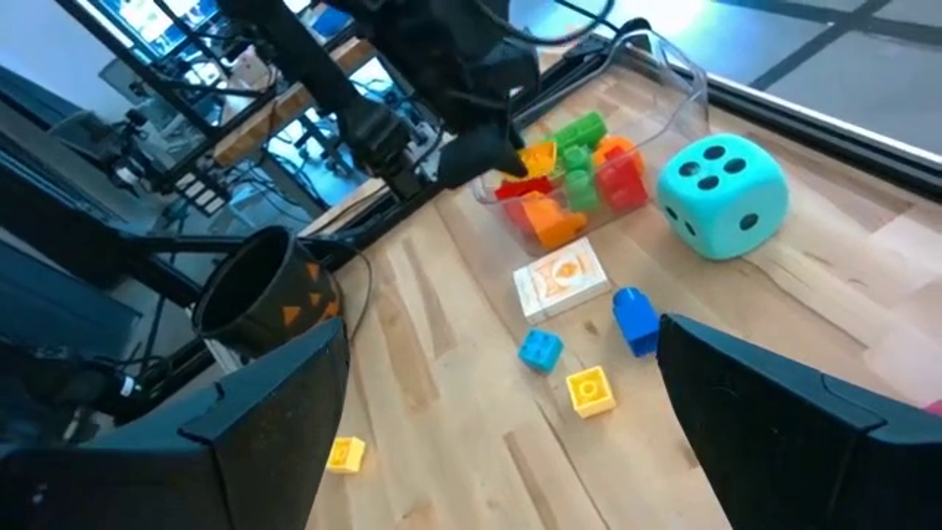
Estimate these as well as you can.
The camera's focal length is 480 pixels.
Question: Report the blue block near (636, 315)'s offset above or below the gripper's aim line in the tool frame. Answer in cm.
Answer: Down: 13.5cm

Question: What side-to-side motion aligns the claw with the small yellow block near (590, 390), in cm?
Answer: Right: 9.5cm

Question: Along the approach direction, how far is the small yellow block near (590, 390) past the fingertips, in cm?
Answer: 25.4cm

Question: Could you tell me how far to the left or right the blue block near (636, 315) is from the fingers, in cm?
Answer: Right: 13.5cm

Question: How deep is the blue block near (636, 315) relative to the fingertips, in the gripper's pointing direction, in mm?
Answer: 277mm

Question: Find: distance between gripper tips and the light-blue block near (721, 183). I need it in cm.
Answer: 35.7cm

